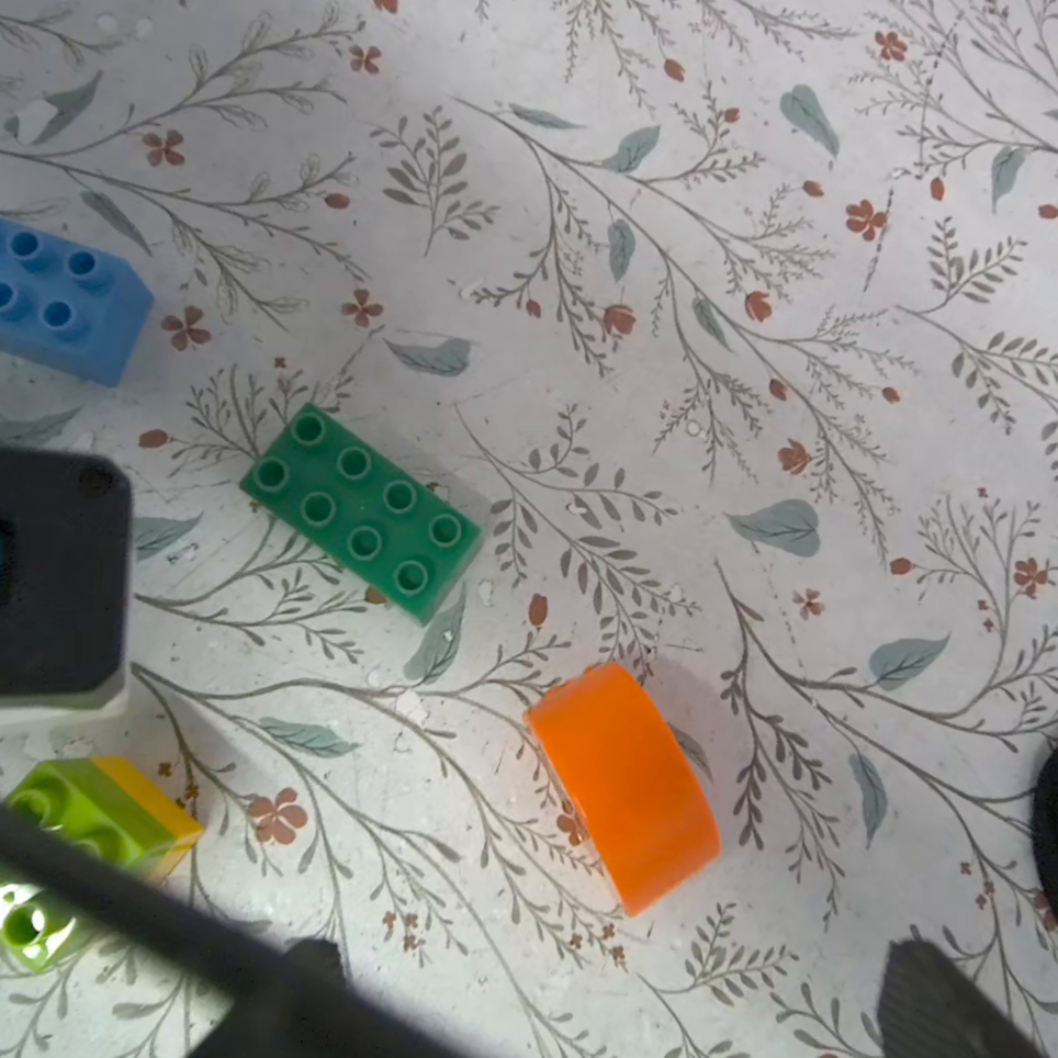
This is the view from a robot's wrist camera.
The orange half-round at (623, 798) has a width of 3.2 cm.
Relative to the camera, the orange half-round at (623, 798) sits at a depth of 19.5 cm.
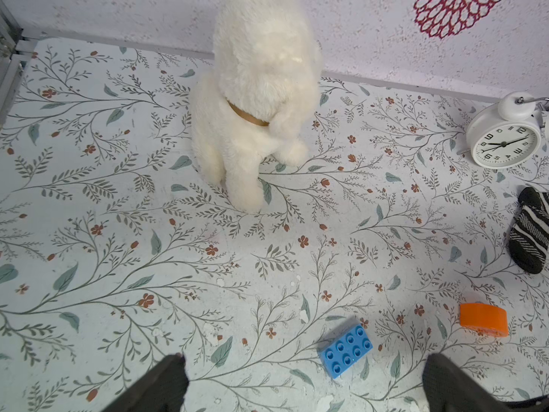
The light-blue oblong brick at (345, 349) has a width of 3.4 cm.
Relative to the camera, the light-blue oblong brick at (345, 349) sits at a depth of 31.5 cm.
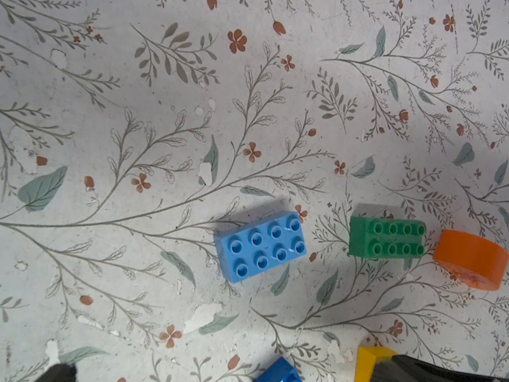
Relative to the camera, the dark-green oblong brick at (386, 239) sits at a depth of 26.6 cm.
